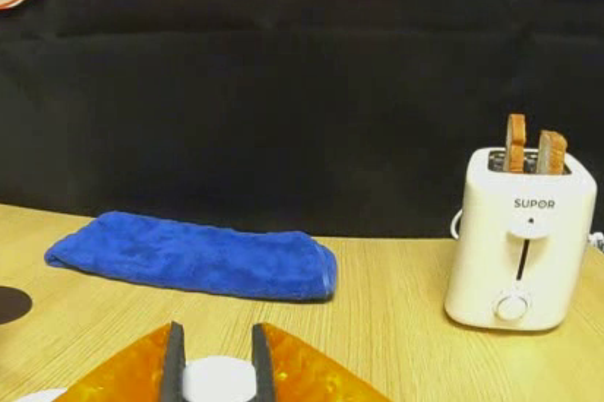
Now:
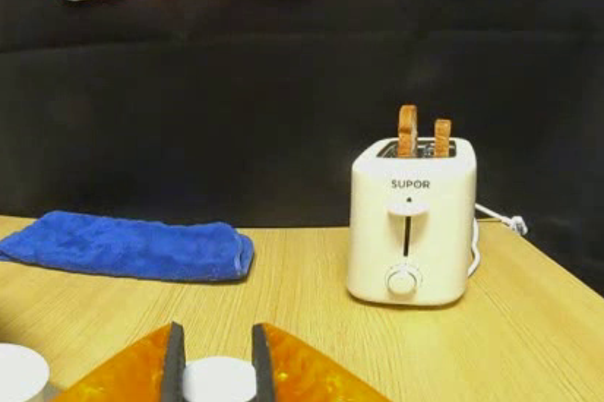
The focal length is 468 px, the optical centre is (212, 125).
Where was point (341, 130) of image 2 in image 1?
[435, 137]
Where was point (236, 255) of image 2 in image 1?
[322, 270]
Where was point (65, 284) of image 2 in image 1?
[130, 298]
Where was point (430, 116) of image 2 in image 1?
[536, 126]
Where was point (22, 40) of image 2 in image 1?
[85, 23]
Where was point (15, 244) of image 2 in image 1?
[71, 249]
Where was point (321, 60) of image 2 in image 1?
[420, 59]
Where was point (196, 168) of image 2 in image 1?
[276, 171]
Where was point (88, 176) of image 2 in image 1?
[153, 174]
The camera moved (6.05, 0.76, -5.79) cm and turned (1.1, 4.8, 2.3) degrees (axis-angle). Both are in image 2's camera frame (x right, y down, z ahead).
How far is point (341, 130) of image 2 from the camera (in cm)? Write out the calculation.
Same point in image 1: (435, 137)
Lens distortion: too large to triangulate
Depth by eye ≈ 61.6 cm
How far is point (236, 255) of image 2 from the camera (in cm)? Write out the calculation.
Same point in image 1: (322, 270)
Lens distortion: too large to triangulate
Depth by eye ≈ 56.4 cm
